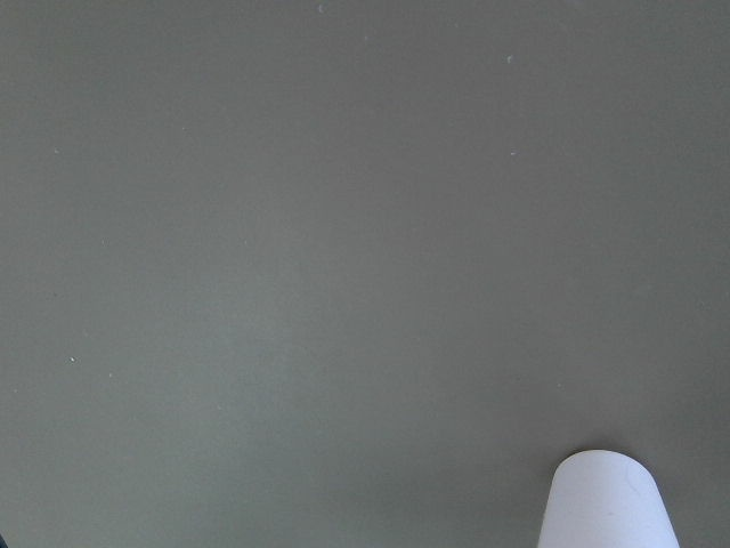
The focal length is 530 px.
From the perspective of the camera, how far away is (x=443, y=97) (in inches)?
10.24

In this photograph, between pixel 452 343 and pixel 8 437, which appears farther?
pixel 8 437

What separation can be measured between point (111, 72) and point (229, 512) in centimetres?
35.4

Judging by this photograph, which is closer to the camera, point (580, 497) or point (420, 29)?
point (420, 29)

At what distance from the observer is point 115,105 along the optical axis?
1.059 ft

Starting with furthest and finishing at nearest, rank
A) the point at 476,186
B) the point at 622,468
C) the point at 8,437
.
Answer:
the point at 8,437
the point at 622,468
the point at 476,186

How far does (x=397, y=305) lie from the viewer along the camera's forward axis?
0.317 m

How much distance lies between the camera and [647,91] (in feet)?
0.761

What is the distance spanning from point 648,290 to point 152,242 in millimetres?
302

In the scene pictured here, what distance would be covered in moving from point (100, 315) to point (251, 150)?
19.8 centimetres

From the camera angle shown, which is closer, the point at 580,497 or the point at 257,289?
the point at 580,497

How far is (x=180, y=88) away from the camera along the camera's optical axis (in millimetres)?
304

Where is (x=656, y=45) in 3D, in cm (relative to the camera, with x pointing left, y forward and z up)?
(-12.3, 22.4, 9.8)

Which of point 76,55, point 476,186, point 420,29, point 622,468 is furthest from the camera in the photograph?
point 76,55

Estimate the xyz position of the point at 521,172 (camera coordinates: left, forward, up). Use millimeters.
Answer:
(-77, 263, 52)

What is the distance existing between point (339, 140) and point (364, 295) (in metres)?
0.092

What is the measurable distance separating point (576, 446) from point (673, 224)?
5.70 inches

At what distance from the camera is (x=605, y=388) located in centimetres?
29.7

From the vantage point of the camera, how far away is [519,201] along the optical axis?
269mm

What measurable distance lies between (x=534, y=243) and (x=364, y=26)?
13.8 centimetres

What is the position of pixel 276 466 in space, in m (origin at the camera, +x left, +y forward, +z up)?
(0.069, 0.411, -0.147)

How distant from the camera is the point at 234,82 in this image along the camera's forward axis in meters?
0.292

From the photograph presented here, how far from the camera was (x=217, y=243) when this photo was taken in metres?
0.341
